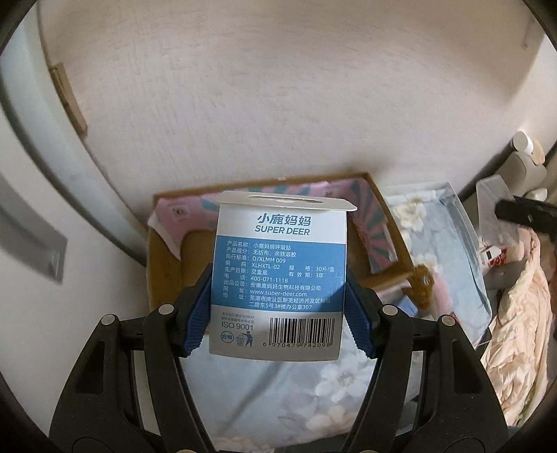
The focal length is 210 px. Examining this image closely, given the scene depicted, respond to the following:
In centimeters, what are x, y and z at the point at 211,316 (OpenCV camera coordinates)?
(-3.0, 4.1, 9.1)

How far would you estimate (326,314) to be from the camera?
92mm

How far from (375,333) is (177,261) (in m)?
0.287

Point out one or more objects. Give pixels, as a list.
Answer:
- brown plush toy (423,286)

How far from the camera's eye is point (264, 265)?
97mm

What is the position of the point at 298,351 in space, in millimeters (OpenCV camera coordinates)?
(11, 58, 87)

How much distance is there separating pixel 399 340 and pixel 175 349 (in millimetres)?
77

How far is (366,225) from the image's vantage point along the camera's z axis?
1.094 ft

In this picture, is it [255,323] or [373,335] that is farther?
[255,323]

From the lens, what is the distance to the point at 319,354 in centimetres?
8.8

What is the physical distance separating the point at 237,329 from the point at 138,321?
45 mm

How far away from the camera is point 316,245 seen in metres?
0.100

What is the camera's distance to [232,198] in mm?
106

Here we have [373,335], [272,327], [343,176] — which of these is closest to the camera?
[373,335]

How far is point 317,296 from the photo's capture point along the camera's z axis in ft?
0.309

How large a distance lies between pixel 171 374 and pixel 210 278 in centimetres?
5.6

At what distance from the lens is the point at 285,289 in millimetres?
94
